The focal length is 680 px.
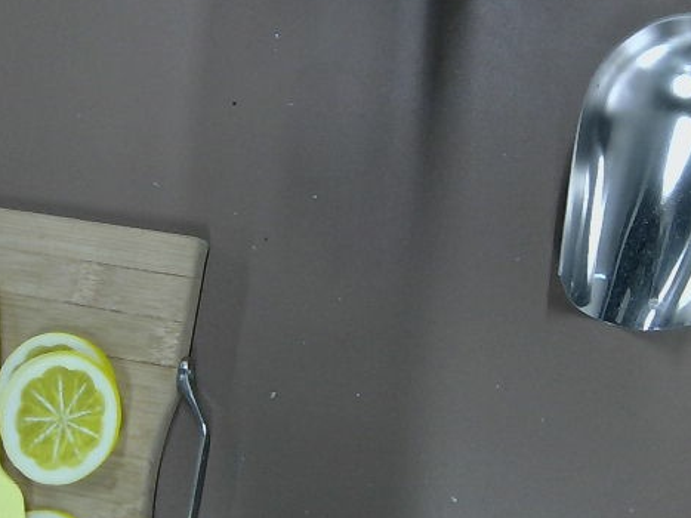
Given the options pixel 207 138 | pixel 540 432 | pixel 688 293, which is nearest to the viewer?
pixel 688 293

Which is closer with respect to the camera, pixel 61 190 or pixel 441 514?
pixel 441 514

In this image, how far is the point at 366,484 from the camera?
0.346 meters

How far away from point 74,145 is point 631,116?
0.290m

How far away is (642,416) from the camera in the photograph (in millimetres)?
333

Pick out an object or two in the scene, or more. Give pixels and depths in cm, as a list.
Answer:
- metal scoop (679, 175): 31.3 cm

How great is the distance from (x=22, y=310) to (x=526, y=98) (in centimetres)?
28.0

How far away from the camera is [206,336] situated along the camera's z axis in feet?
1.184

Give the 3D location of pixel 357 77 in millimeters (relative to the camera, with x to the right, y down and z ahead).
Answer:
(6, -97, 363)

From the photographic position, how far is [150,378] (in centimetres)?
34.5

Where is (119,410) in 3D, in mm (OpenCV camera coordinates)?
(-106, 71, 330)

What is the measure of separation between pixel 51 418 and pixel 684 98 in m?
0.334

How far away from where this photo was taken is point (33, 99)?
383mm

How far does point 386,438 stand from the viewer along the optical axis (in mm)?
347

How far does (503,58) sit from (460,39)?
0.025 metres

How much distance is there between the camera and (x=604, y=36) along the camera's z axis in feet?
1.147

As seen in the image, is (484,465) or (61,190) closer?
(484,465)

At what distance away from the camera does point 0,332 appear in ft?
1.162
